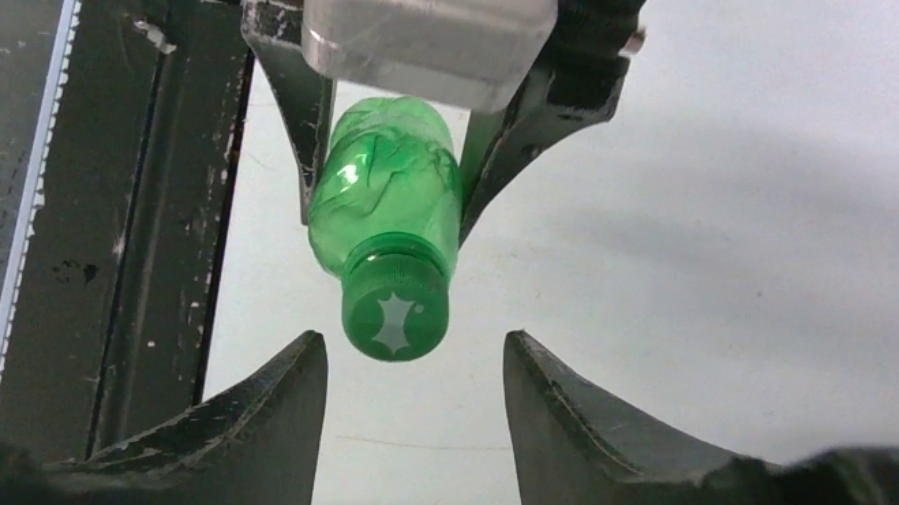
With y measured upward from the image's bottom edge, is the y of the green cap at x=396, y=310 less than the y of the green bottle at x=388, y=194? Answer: yes
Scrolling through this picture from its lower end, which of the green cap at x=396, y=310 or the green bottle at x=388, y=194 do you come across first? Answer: the green cap
